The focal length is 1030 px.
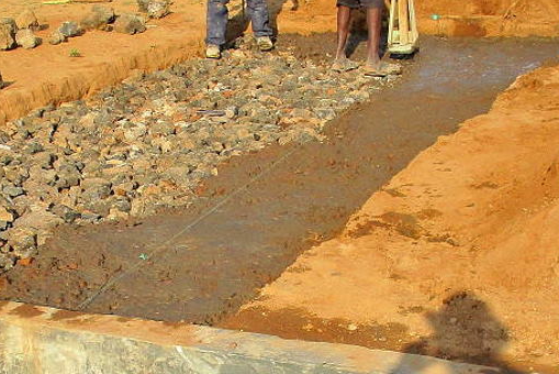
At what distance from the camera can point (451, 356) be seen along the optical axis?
12.8 ft

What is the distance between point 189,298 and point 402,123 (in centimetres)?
312

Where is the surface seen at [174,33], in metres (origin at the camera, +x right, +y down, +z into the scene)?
(-0.97, -1.40, 9.46)

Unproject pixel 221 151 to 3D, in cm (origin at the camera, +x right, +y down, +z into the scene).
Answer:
(-38, -23, 670)

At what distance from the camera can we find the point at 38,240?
5.32 metres

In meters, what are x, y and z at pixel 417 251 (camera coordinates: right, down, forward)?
(0.66, 0.31, 4.91)

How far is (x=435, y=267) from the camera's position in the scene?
4688mm

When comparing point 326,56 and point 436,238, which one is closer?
point 436,238

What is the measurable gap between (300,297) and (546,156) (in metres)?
2.02

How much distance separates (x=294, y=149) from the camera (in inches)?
270

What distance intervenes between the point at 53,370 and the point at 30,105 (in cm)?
368

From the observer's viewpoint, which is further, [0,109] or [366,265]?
[0,109]

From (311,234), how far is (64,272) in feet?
4.29

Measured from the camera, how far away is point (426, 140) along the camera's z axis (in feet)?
22.9

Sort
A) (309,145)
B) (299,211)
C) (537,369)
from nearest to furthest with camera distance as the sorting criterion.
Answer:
(537,369)
(299,211)
(309,145)

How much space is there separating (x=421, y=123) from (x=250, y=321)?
3.42 m

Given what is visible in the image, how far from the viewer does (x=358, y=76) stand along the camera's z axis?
8.58 m

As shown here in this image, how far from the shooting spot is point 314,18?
10.6 meters

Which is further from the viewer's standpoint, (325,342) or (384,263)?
(384,263)

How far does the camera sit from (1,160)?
644cm

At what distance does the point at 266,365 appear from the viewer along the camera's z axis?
3737 millimetres

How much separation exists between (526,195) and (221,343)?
1970 mm

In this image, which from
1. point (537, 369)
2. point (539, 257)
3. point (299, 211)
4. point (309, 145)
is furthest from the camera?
point (309, 145)
